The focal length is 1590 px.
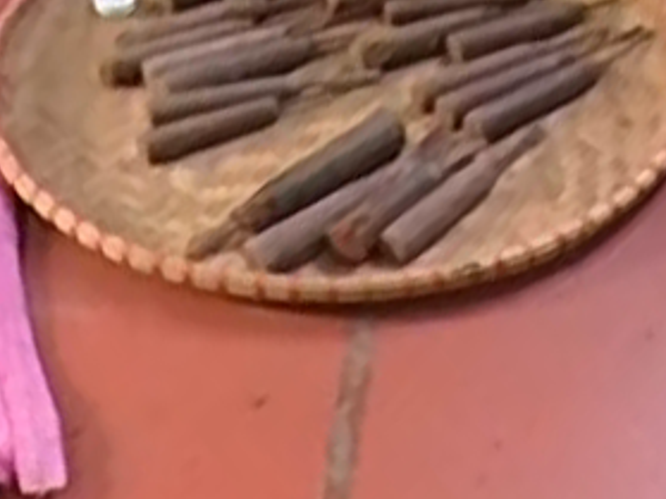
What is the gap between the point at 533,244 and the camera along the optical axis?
0.942m

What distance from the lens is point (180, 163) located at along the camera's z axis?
1.044 m

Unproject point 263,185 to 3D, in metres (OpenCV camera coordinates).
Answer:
(-0.043, -0.041, 1.014)

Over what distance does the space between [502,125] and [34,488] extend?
0.384 m

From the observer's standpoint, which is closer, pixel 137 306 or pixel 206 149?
pixel 137 306

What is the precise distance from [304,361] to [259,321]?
0.134 ft

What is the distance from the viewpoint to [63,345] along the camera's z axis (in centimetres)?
94.1

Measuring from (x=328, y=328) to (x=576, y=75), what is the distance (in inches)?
10.73

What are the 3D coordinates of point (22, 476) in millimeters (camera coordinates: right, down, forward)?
(-162, 119, 855)

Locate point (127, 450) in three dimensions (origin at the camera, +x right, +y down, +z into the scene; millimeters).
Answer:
(-112, 110, 886)

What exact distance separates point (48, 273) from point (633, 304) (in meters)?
0.349

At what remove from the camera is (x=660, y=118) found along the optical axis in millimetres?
1026

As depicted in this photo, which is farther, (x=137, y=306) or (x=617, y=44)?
(x=617, y=44)

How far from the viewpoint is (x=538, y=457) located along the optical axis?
33.64 inches

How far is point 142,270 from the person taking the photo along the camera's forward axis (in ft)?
3.143

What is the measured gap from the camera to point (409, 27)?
1118 millimetres

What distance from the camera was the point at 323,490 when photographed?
2.787 feet

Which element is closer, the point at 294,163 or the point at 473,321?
the point at 473,321

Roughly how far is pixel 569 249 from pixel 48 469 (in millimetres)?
327

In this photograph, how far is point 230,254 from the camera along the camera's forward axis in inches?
37.44
